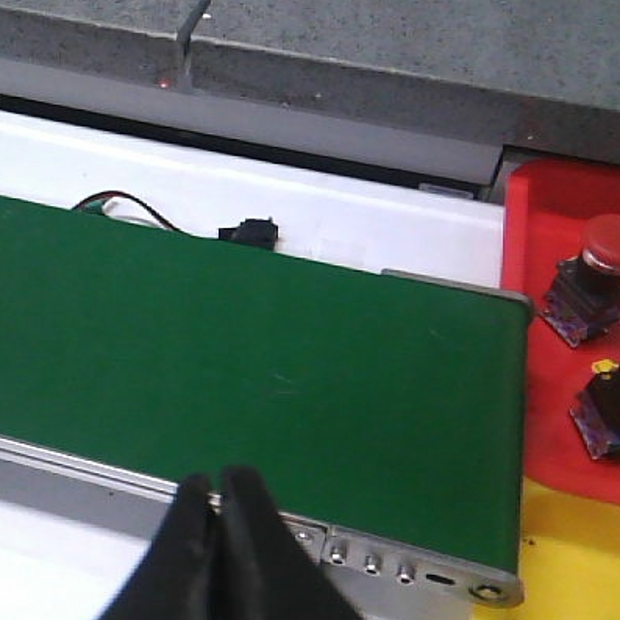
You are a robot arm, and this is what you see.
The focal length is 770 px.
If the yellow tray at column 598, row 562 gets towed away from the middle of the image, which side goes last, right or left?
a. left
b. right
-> a.
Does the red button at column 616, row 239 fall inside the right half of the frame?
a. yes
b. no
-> a.
